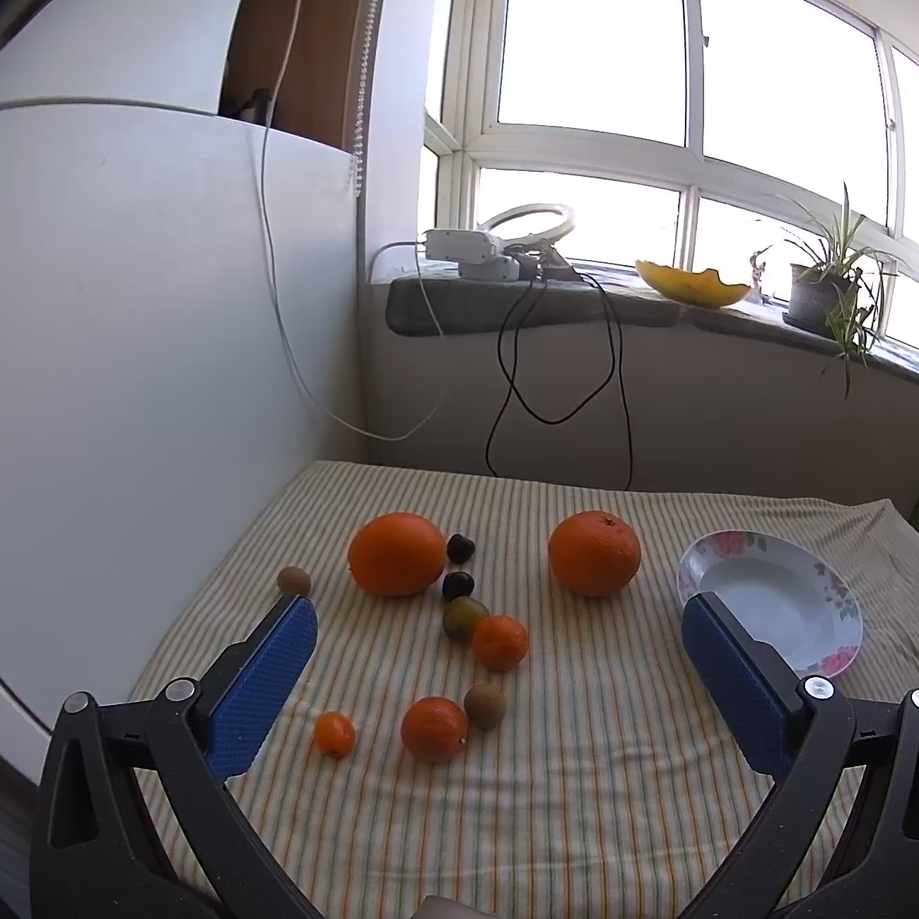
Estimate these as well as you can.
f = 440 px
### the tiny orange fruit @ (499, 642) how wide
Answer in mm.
roughly 37 millimeters

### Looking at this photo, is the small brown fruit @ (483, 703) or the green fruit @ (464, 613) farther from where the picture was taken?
I'd go with the green fruit.

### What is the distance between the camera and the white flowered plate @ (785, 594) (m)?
The camera is 0.319 meters from the white flowered plate @ (785, 594).

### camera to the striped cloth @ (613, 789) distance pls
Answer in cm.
19.2 centimeters.

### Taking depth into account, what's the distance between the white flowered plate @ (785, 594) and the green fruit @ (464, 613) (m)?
Looks like 0.284 meters.

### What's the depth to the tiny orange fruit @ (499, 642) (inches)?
It's about 10.3 inches away.

